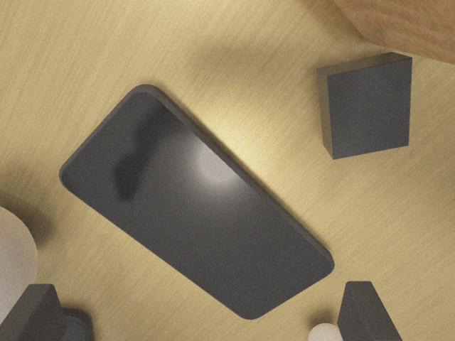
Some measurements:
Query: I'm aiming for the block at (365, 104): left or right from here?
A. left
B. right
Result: B
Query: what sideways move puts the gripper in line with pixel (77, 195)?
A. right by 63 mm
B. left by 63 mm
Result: B
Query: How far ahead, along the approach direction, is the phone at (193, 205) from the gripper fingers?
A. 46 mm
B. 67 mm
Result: A
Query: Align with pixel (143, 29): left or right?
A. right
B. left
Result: B
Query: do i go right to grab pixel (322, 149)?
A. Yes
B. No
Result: A
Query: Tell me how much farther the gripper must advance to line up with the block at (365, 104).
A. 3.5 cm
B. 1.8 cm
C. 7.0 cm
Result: A
